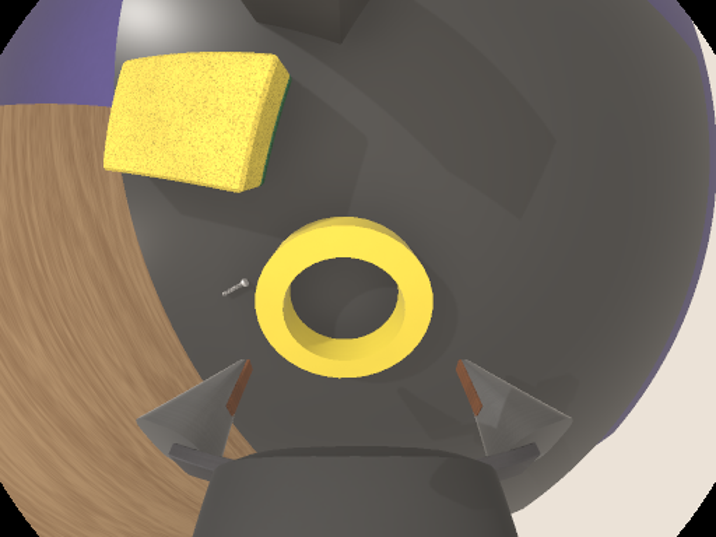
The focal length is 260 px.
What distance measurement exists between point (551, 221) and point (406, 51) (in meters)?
0.162

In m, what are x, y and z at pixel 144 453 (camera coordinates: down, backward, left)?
(0.407, -0.324, 0.469)

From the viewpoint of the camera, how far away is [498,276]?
0.585ft

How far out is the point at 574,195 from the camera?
0.154 metres

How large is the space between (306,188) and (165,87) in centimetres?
10.6

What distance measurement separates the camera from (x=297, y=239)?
0.137m

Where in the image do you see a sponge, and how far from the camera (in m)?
[197, 118], 0.096 m

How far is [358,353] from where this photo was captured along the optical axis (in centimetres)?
17.7

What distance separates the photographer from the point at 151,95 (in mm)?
86

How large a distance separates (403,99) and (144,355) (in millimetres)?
677

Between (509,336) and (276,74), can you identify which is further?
(509,336)

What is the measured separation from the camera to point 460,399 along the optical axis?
234 mm

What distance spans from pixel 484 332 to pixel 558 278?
8.6cm

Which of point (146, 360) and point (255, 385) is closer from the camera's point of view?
point (255, 385)

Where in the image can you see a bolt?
[242,284]

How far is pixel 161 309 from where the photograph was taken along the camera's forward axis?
20.88 inches

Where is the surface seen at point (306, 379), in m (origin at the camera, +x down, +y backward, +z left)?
(0.097, -0.210, 0.045)

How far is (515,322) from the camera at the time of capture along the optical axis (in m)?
0.197

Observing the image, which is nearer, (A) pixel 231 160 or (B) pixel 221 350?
(A) pixel 231 160
